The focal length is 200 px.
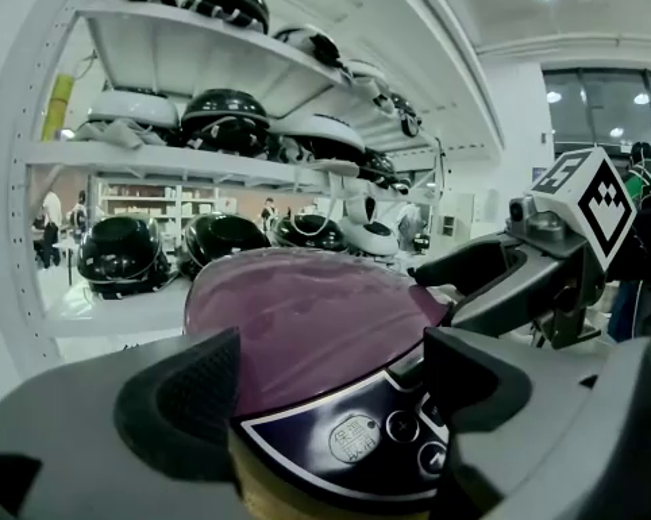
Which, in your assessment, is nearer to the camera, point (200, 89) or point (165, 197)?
point (200, 89)

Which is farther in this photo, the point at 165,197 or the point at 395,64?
the point at 165,197

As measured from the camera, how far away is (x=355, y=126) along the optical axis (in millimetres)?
1116

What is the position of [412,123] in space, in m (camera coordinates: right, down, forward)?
(0.459, -0.709, 0.871)

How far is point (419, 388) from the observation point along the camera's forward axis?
9.7 centimetres

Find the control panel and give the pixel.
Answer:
[358, 436]

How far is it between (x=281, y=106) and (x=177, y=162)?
765 mm

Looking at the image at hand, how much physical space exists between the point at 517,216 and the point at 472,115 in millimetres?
2920

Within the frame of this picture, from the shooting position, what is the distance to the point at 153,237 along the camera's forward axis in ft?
2.171

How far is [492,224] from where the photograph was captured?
3.287 metres

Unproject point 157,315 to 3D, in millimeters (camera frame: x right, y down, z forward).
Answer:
(-454, 163, 470)

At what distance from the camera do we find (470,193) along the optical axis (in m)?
3.446

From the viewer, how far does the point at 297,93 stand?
0.762 meters

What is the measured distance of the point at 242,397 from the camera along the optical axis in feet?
0.256

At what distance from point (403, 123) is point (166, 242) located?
17.731 feet

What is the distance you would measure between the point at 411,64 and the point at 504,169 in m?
3.183

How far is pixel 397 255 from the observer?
1.260 meters

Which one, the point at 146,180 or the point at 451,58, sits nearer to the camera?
the point at 146,180
